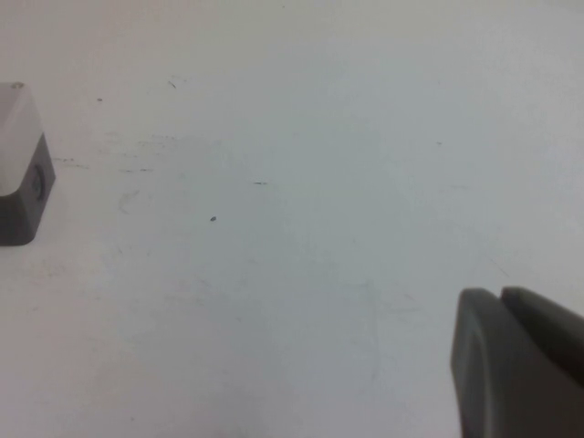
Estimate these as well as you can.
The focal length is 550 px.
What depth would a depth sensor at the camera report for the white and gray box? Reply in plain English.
The distance from the camera to the white and gray box is 12.3 in.
